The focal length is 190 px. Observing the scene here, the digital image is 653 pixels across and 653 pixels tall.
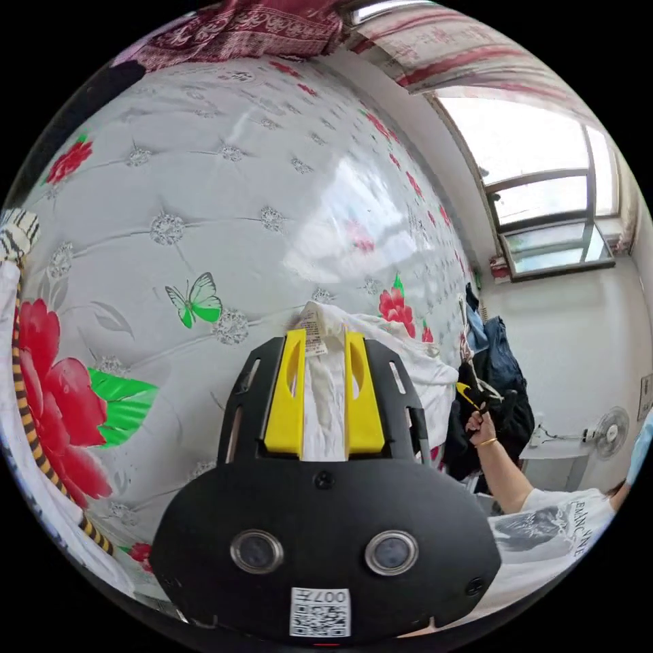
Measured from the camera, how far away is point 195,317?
13.2cm

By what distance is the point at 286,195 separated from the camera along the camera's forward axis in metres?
0.203

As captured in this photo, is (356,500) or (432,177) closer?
(356,500)

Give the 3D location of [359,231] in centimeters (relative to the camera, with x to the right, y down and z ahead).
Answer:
(5.3, -17.1, 29.5)

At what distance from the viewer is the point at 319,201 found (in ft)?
0.793

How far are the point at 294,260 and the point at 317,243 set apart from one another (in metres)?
0.050

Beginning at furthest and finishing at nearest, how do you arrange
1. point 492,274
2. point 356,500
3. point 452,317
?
point 492,274, point 452,317, point 356,500

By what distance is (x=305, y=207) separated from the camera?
22.2 centimetres

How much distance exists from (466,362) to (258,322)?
72.1 centimetres

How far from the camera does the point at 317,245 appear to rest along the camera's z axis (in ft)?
0.752

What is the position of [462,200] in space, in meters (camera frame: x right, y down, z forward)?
(1.080, -1.063, 1.089)

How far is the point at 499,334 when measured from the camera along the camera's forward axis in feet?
2.276

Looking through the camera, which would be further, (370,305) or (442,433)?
(442,433)

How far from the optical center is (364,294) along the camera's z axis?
11.06 inches

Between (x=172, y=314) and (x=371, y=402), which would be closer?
(x=371, y=402)

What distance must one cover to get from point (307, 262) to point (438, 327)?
448 millimetres

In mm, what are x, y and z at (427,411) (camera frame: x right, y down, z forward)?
(225, 178, 378)

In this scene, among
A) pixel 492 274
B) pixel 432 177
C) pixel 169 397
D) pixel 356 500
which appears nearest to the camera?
pixel 356 500

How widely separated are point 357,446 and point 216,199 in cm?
23.0

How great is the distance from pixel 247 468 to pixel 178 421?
0.382ft

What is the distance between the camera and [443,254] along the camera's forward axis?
0.714m

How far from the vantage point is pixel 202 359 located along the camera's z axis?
133 mm

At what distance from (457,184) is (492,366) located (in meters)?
1.330
